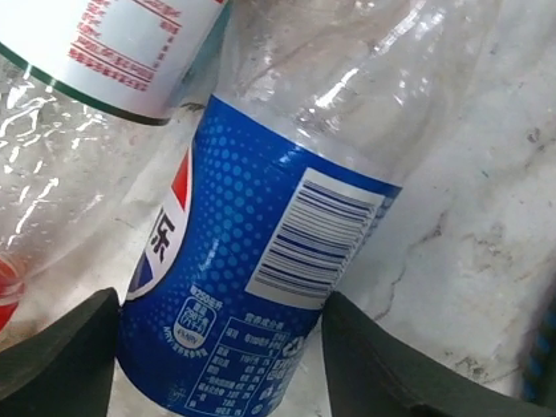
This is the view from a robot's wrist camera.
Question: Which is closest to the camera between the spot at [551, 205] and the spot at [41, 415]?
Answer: the spot at [41, 415]

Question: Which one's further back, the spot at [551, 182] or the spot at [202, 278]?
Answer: the spot at [551, 182]

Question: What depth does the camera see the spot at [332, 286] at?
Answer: 129 mm

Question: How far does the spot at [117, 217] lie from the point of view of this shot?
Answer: 194 mm

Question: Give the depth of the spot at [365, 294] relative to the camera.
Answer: 177 mm

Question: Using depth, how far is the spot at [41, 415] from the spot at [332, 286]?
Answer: 72 mm

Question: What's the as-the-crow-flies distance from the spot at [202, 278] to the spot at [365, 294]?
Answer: 77 mm

